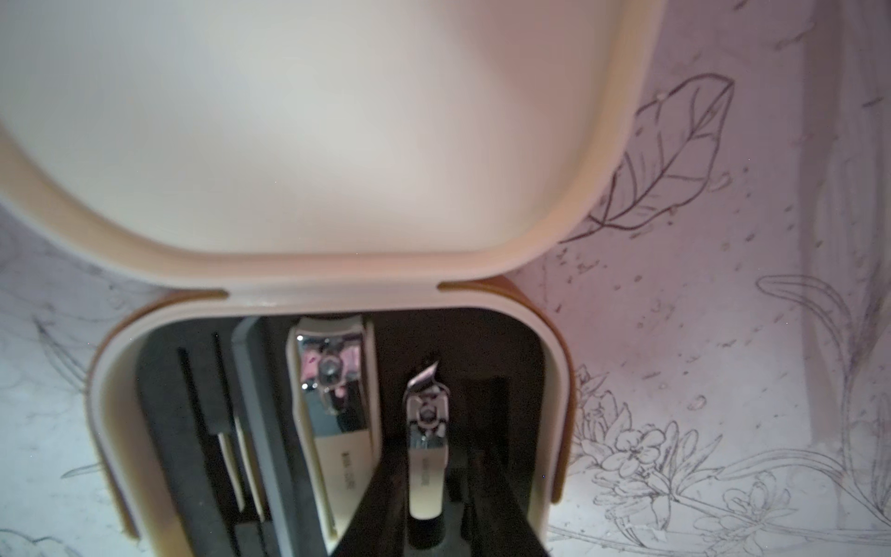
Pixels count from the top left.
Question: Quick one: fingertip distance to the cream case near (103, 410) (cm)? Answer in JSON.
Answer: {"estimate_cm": 8.0}

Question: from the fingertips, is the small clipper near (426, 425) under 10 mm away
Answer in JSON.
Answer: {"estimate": false}

